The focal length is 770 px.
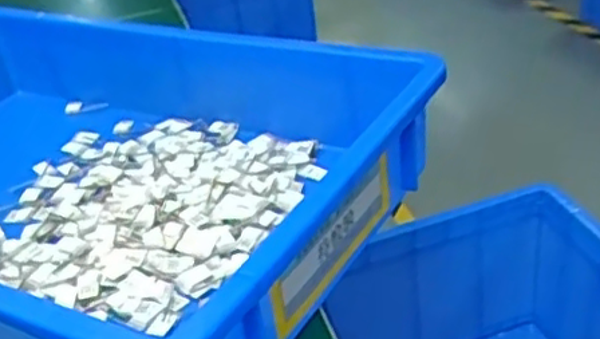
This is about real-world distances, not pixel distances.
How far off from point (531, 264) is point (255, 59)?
63.4cm

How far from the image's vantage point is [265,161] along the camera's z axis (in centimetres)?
52.6

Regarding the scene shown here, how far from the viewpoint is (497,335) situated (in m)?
1.06

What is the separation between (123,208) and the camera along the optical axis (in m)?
0.49

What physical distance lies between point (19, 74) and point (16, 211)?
7.27 inches

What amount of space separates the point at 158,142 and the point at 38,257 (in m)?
0.14

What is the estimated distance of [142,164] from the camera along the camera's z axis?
549mm

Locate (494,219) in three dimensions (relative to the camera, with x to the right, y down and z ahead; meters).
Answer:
(0.255, 0.065, 0.993)

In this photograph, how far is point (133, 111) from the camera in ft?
2.06

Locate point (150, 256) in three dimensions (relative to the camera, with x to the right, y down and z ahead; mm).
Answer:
(-88, 51, 454)

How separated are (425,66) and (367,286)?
541 millimetres

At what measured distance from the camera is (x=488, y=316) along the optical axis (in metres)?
1.05

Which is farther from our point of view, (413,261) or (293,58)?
(413,261)

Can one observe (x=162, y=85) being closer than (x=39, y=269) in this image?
No

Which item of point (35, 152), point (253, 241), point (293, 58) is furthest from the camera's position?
point (35, 152)

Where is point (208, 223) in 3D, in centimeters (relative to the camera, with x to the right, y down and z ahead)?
(-5.6, 3.3, 47.0)

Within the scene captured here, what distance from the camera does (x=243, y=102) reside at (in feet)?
1.94

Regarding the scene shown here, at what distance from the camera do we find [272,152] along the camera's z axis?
21.25 inches

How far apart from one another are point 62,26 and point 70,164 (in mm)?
122

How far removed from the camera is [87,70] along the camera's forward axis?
0.65m

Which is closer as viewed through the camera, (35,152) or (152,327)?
(152,327)

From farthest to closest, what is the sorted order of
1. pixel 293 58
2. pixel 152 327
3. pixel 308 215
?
pixel 293 58 > pixel 152 327 > pixel 308 215
